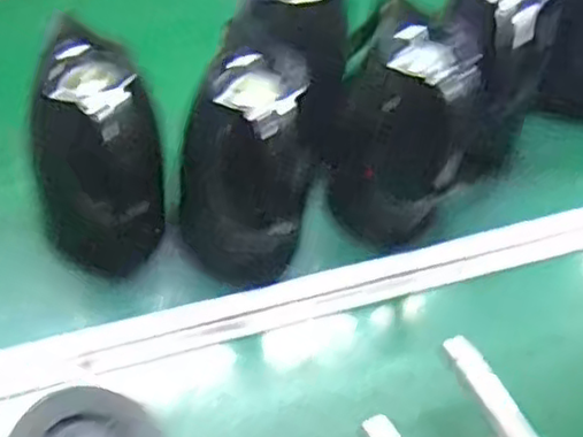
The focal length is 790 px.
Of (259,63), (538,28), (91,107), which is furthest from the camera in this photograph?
(538,28)

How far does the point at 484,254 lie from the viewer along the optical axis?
79.8 cm

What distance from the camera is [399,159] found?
75.5 centimetres

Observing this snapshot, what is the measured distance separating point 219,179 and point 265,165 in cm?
6.7

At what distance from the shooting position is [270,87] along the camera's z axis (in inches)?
25.66

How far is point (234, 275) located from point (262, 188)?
0.137 metres

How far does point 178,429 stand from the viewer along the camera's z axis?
2.092 feet

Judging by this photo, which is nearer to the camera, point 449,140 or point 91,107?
point 91,107

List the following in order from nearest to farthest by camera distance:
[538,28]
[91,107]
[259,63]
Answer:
[91,107] → [259,63] → [538,28]

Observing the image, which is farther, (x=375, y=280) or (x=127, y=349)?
(x=375, y=280)

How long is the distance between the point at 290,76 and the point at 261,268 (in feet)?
0.640

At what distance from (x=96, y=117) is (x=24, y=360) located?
9.08 inches

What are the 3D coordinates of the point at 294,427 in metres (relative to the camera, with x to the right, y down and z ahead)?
(0.002, 0.177, 0.670)

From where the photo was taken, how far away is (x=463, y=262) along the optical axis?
2.598ft

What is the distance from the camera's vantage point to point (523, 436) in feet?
2.054

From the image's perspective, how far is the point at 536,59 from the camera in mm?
757

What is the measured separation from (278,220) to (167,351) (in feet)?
0.525

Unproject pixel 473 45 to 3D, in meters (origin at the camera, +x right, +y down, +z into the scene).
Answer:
(0.149, -0.144, 0.687)

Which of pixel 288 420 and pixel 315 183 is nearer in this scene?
pixel 288 420

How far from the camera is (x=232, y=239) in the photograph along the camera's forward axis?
71.8 centimetres

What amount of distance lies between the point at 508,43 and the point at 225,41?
0.245 meters

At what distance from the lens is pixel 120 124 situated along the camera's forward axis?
0.611 meters

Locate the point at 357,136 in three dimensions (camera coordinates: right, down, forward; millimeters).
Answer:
(59, -75, 745)
